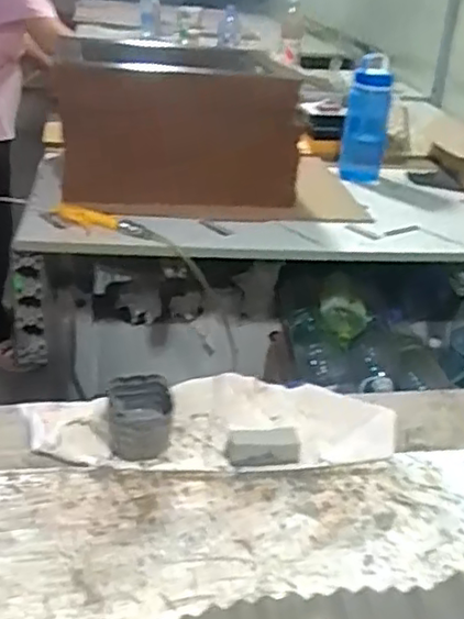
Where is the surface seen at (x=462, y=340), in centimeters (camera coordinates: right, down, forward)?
(55.8, 7.5, 165.5)

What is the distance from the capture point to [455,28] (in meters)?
2.191

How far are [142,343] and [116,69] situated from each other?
68.9 centimetres

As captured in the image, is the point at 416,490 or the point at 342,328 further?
the point at 342,328

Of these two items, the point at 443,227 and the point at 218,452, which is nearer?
the point at 218,452

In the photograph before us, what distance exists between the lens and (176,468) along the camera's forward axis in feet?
2.287

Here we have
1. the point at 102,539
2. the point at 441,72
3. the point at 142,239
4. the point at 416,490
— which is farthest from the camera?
the point at 441,72

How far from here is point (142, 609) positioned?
0.554 m

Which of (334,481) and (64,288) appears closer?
(334,481)

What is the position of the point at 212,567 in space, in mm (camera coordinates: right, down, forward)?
(-16, 219, 593)

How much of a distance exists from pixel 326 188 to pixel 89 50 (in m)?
0.663

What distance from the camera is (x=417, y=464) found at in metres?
0.726

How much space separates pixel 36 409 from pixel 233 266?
97.7cm

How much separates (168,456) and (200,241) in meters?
0.685

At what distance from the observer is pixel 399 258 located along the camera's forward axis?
1.429 meters

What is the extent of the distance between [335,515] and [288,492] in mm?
51

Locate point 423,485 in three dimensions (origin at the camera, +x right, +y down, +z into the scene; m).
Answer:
(0.195, 0.179, 0.700)

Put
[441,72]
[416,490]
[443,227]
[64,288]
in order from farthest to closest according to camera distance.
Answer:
[441,72] → [64,288] → [443,227] → [416,490]

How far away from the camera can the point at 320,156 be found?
1.830 meters

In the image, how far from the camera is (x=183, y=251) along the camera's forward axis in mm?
1371

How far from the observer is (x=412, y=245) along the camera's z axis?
1.419 m

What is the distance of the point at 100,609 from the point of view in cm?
54.7

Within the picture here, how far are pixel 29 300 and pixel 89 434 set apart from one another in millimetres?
755
